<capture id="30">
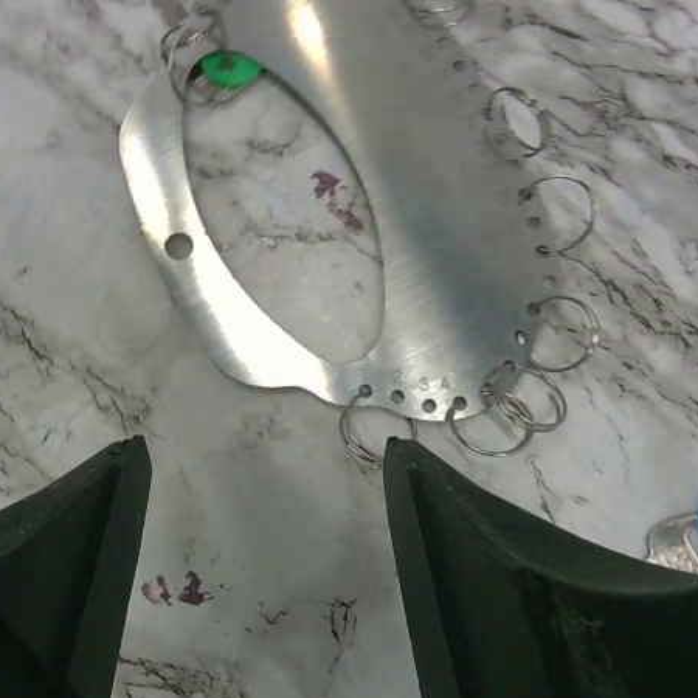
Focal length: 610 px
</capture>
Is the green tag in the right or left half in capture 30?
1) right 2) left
2
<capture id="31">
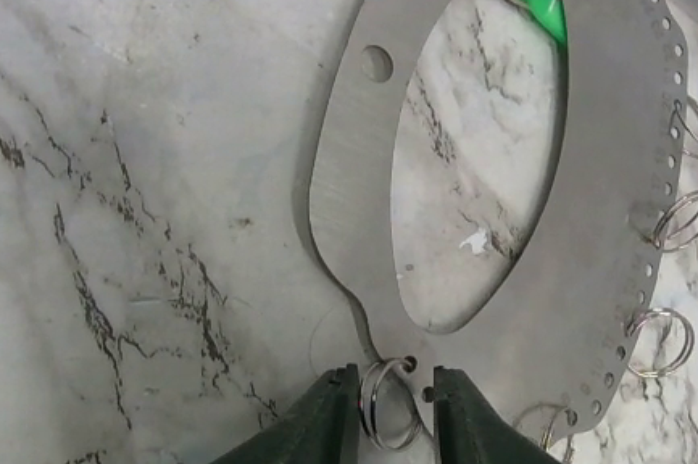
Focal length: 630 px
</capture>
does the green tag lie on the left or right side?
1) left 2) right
2
